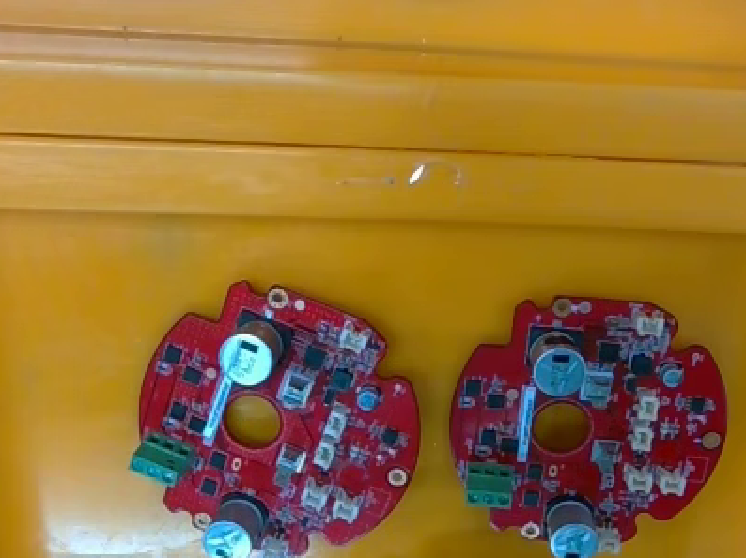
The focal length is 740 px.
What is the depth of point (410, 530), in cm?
26.7
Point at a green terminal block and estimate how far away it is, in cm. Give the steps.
Position in the image: (162, 459)
Edge pixels: (137, 449), (188, 469)
Span in the image = sqrt((188 - 137)**2 + (469 - 449)**2) = 55 px
Actual span ~ 1.7 cm
Distance from the camera = focal length * actual span / span in the image = 740 * 1.7 / 55 = 22.9 cm
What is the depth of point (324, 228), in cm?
22.4
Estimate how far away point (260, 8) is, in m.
0.20
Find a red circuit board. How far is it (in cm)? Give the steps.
Position in the image: (374, 459)
Edge pixels: (151, 366), (411, 475)
Span in the image = sqrt((411 - 151)**2 + (475 - 366)**2) = 282 px
Actual span ~ 9.0 cm
Distance from the camera = focal length * actual span / span in the image = 740 * 9.0 / 282 = 23.6 cm
